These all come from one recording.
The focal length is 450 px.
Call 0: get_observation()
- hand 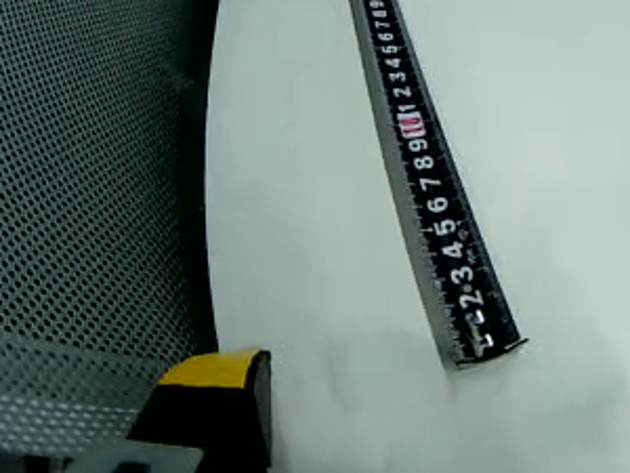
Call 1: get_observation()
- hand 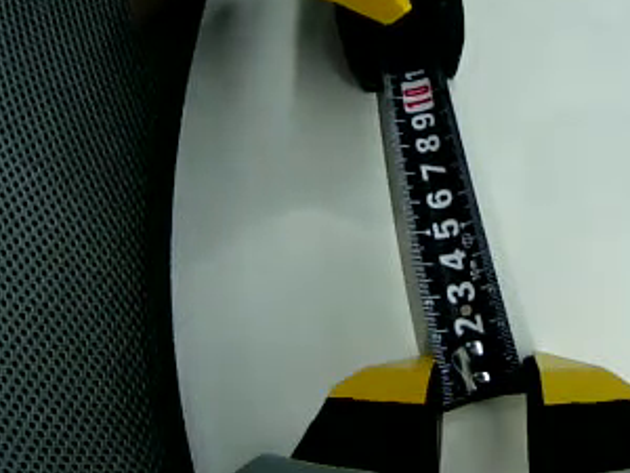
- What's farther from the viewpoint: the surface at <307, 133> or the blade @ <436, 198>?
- The surface at <307, 133> is further away.
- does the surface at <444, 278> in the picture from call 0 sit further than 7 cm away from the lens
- Yes
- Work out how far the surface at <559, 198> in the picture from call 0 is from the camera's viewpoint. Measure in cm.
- Maybe 17 cm.
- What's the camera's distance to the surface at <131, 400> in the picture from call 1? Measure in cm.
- 16 cm or so.
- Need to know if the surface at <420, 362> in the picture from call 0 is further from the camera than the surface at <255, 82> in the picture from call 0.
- No
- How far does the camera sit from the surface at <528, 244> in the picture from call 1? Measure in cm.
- That's 13 cm.
